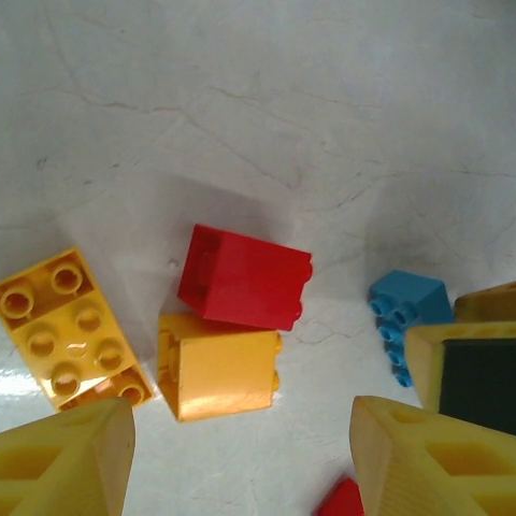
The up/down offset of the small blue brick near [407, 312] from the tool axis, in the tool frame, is 35 mm down.
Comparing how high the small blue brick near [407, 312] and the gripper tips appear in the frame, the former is higher.
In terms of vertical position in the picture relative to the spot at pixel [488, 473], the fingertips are further up.
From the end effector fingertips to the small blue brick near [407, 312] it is 129 mm.
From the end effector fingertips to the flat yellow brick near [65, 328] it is 75 mm.
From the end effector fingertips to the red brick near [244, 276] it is 65 mm.
